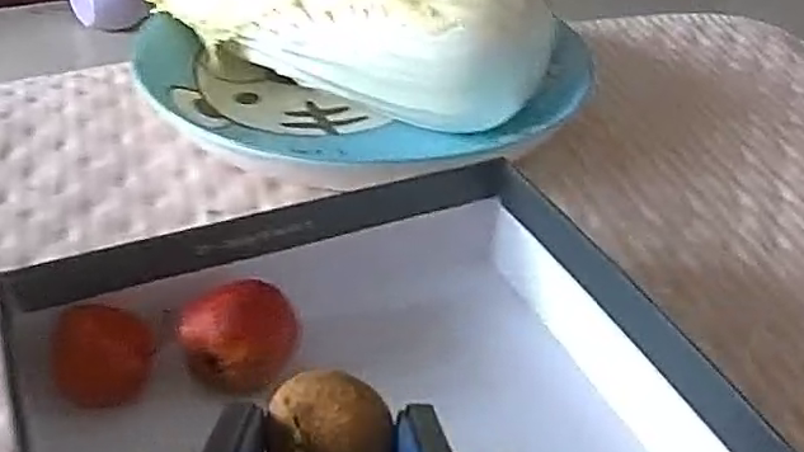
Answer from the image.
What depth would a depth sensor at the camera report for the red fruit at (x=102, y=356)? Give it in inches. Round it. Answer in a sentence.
Its depth is about 11 inches.

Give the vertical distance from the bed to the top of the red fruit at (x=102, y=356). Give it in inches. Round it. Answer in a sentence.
Its top is 1 inch up.

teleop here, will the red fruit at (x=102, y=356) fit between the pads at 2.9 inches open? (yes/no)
yes

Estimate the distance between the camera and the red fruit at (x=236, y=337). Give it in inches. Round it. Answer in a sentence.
Its depth is about 11 inches.

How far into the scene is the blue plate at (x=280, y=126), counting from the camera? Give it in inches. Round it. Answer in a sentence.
It's roughly 16 inches from the lens.

